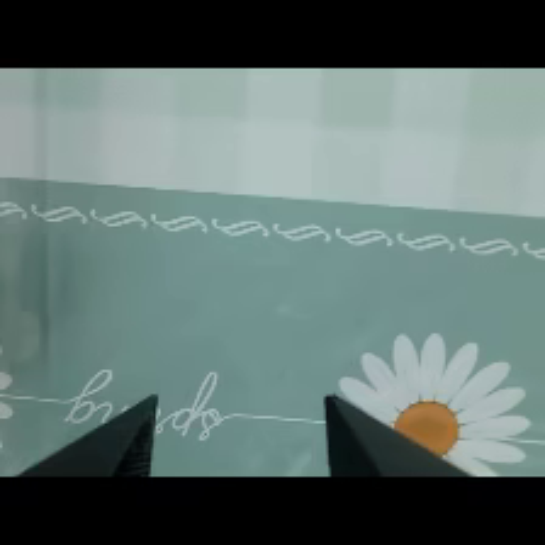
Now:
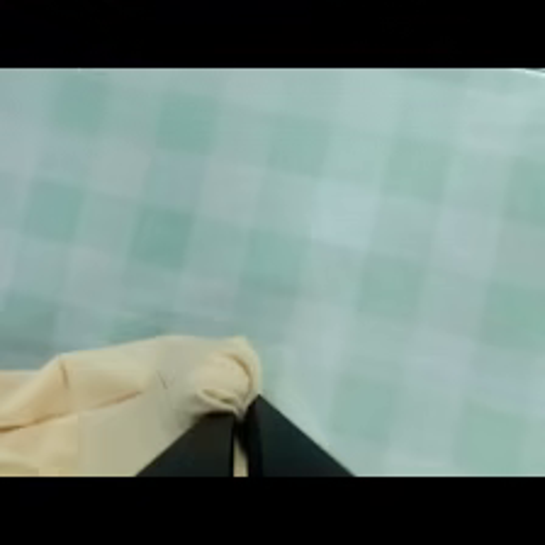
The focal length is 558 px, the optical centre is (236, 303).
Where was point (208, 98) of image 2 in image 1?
out of view
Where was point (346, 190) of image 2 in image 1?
out of view
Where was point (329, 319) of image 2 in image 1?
out of view
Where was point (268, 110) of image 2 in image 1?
out of view
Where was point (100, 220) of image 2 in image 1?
out of view
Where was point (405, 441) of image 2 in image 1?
out of view
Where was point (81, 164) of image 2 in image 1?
out of view
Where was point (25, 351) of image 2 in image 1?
out of view
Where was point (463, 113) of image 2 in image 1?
out of view
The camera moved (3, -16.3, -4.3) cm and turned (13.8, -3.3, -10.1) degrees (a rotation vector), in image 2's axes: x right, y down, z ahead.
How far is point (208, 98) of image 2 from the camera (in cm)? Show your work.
Same point in image 1: out of view, so can't triangulate
Depth by eye ≈ 40.1 cm
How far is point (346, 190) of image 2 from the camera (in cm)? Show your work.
Same point in image 1: out of view, so can't triangulate
Depth by eye ≈ 38.5 cm
